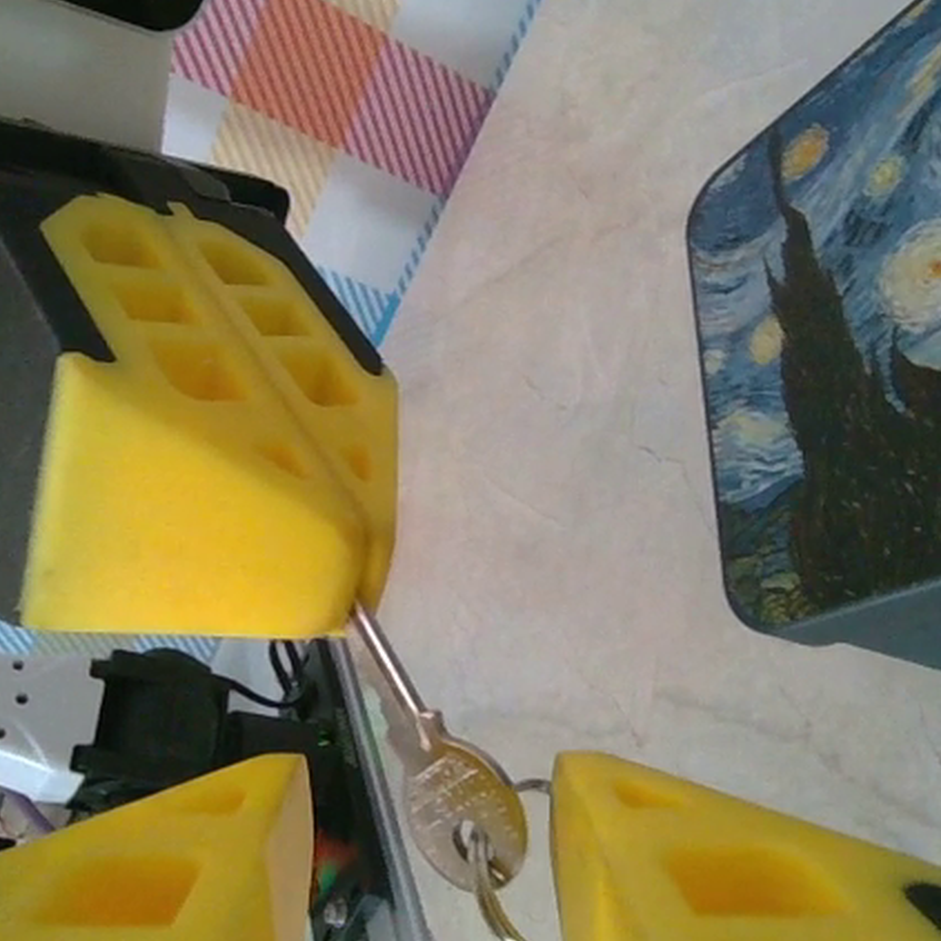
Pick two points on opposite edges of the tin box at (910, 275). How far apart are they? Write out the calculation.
Physical size ~ 14.3 cm
Edge pixels: (910, 5), (910, 661)
Apparent size = 661 - 5 = 656 px
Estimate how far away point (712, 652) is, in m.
0.287
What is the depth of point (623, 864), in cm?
6.6
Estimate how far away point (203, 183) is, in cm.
13.8
